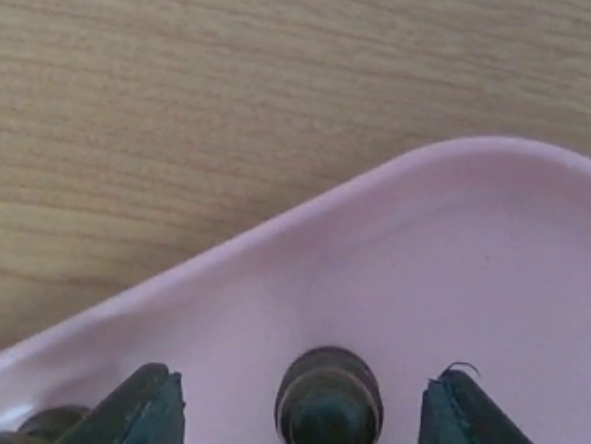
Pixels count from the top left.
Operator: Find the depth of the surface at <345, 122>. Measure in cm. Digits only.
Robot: 13.3
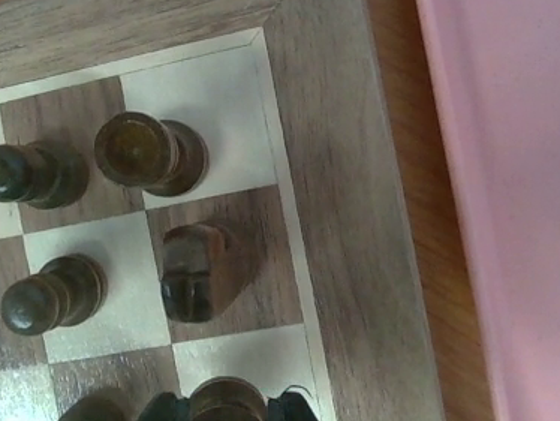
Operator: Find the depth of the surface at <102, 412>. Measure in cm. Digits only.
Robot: 12.7
